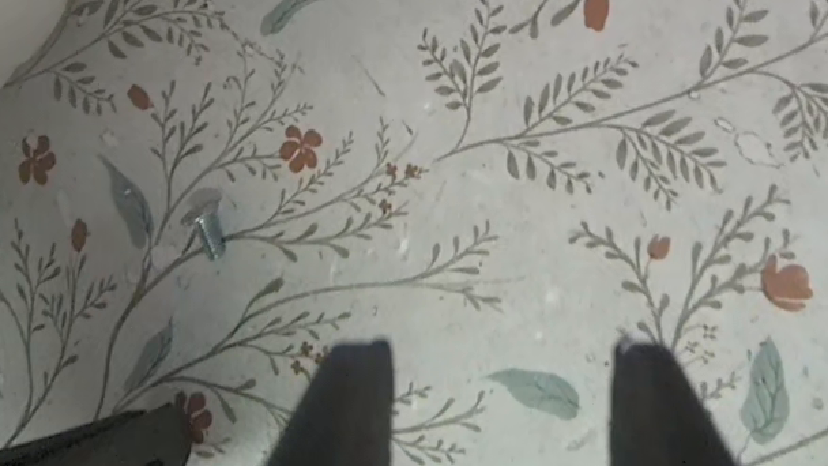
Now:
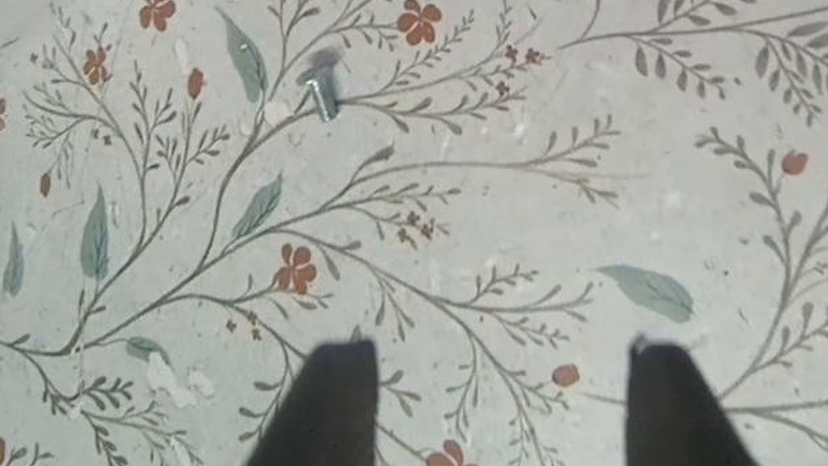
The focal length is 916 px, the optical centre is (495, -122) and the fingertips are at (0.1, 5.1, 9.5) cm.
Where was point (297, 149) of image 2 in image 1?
[186, 292]
